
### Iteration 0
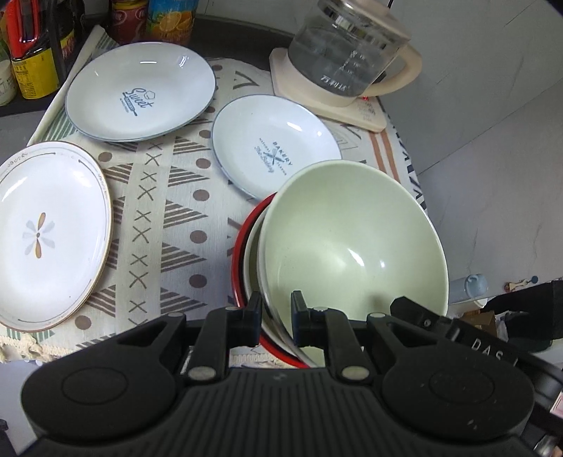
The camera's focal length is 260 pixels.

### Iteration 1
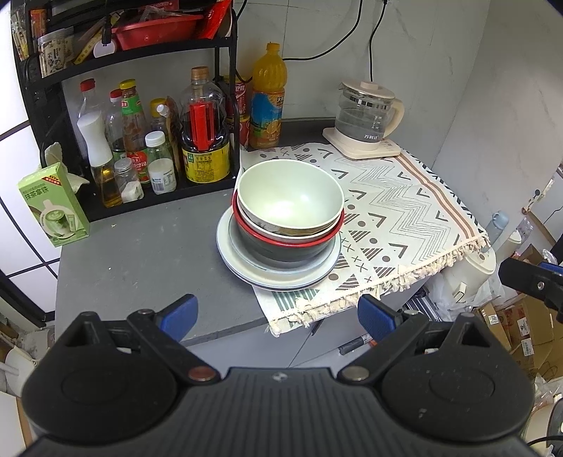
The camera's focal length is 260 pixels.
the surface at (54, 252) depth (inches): 20.5
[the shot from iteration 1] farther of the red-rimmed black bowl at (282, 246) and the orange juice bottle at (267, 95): orange juice bottle
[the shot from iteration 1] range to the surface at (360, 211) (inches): 21.3
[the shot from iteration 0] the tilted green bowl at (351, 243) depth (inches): 8.4
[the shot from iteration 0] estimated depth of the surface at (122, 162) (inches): 10.0
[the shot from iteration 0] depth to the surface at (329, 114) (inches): 15.1
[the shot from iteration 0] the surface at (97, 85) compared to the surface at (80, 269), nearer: surface at (80, 269)
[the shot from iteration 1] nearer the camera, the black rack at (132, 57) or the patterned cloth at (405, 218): black rack
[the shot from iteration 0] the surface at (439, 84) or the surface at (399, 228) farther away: surface at (439, 84)
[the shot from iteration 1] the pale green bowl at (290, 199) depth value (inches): 17.2
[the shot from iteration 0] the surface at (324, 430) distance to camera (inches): 1.6
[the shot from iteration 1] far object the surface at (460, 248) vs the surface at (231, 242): surface at (460, 248)
